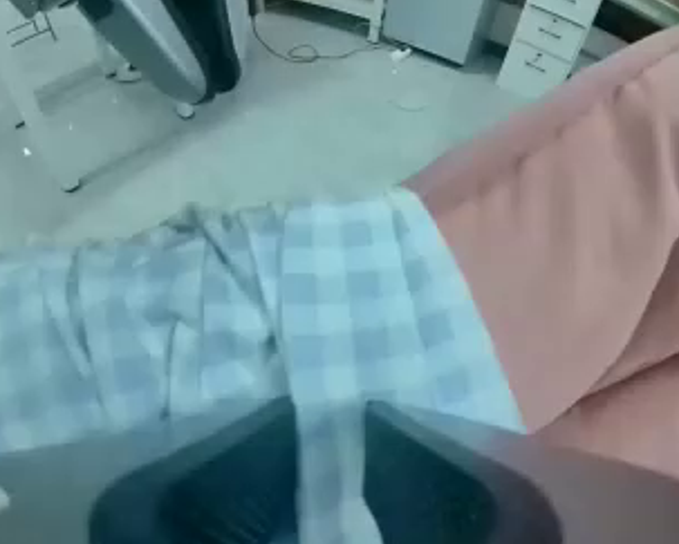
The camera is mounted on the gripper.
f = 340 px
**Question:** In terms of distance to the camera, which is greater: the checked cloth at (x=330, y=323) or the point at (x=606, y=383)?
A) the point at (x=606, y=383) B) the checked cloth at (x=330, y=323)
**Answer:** A

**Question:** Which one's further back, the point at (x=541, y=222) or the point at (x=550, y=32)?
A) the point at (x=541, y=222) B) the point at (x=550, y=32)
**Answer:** B

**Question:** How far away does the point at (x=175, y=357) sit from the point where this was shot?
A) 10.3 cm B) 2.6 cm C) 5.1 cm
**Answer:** A

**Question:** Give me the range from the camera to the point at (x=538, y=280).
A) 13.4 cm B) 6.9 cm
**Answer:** A

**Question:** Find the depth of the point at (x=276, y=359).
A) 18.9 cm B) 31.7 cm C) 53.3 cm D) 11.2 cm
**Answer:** D

